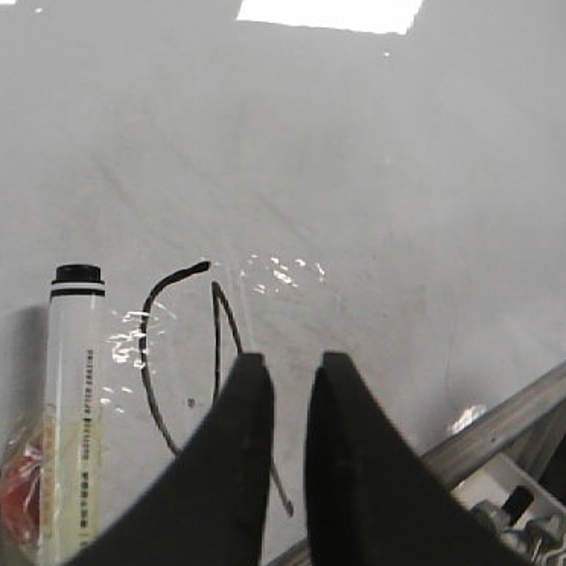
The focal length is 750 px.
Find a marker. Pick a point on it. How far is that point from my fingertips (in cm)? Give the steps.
Where the fingertips would meet: at (293, 406), depth ≈ 11.6 cm
Marker: at (70, 417), depth ≈ 21.1 cm
Ahead = object depth - fingertip depth = 21.1 - 11.6 = 9.5 cm
Right of the fingertips ≈ -6.3 cm
Down from the fingertips ≈ 3.0 cm
Total distance = √(ahead² + right² + down²) = √(9.5² + (-6.3)² + 3.0²) = 11.8 cm
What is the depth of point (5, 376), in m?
0.224
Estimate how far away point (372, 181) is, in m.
0.377
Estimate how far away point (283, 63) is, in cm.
34.2
